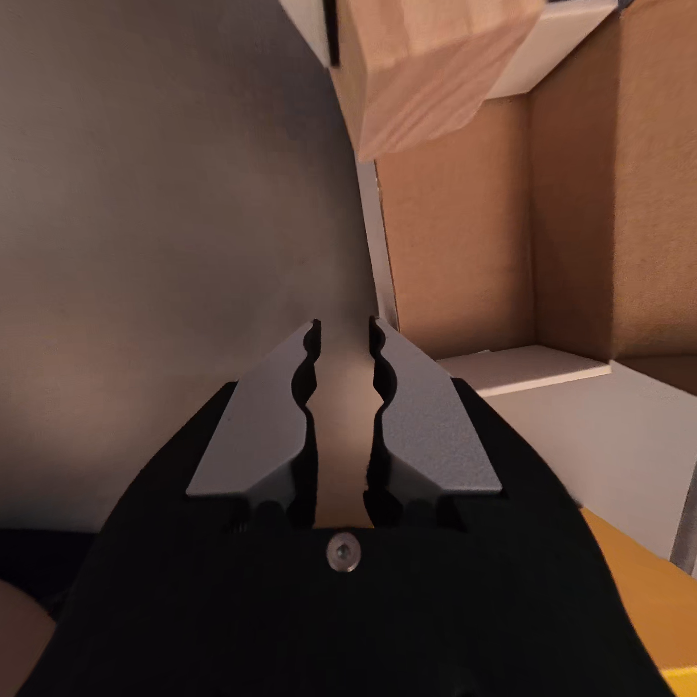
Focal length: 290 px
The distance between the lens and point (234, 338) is 18.3 cm.
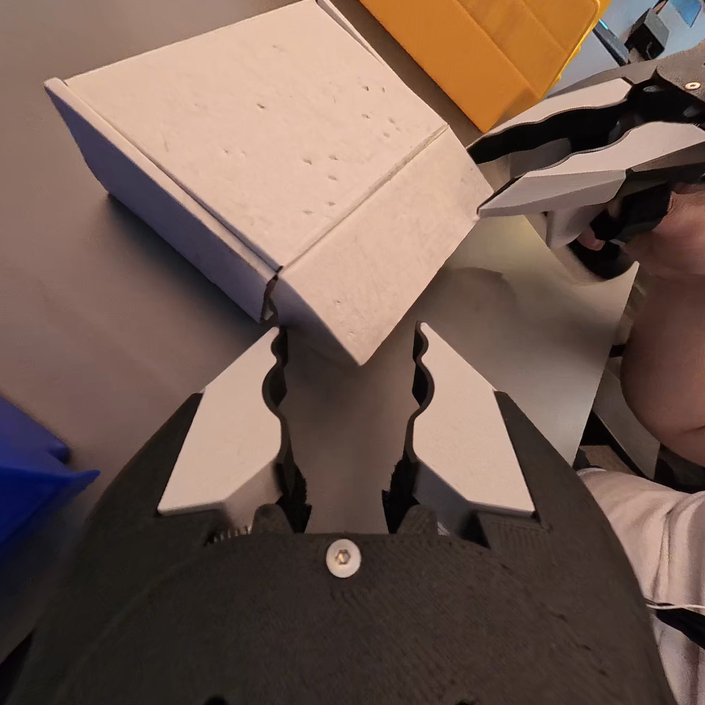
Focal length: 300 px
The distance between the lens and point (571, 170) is 14.9 cm.
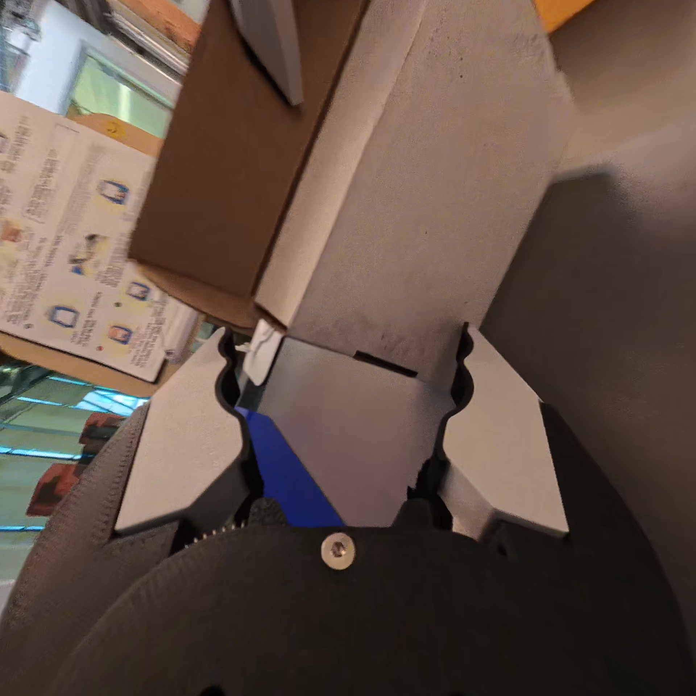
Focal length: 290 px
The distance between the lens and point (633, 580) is 5.0 cm.
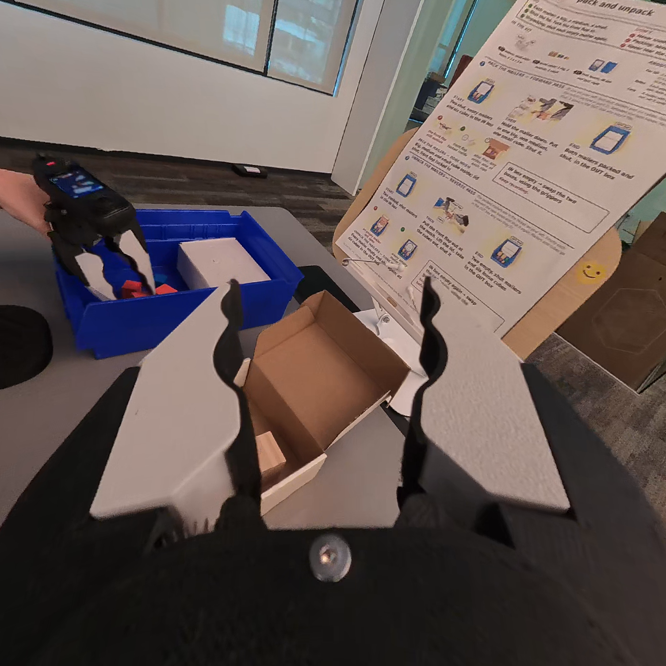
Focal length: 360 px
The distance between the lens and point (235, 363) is 10.8 cm.
